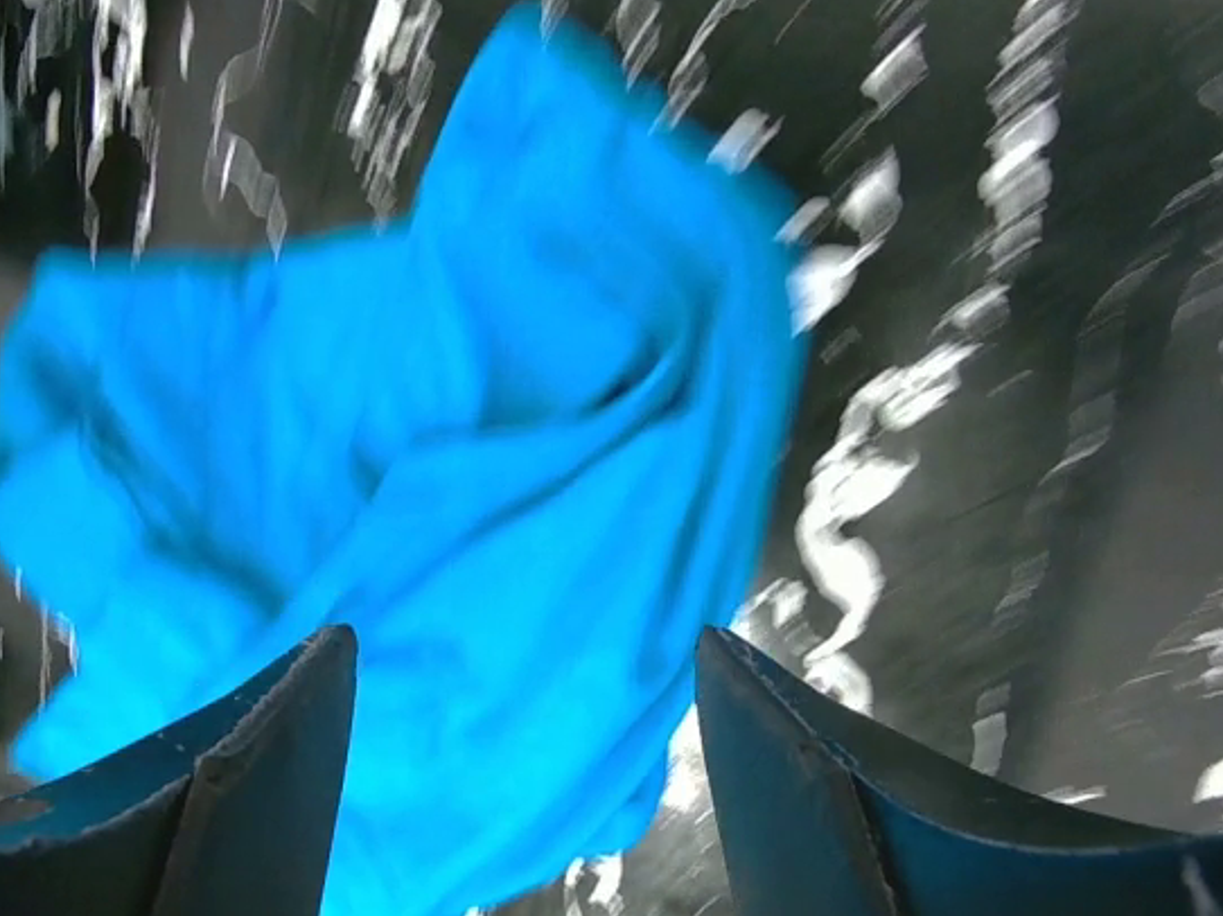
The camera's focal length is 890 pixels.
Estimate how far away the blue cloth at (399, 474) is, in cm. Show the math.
Physical span ≈ 22.7 cm
Edges: (282, 253), (600, 853)
Apparent span = √((600 − 282)² + (853 − 253)²) = 679 px
Depth = focal length × physical span / apparent span = 890 × 22.7 / 679 = 29.8 cm
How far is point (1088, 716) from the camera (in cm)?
26.8
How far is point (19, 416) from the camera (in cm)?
31.0
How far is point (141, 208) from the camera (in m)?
0.31
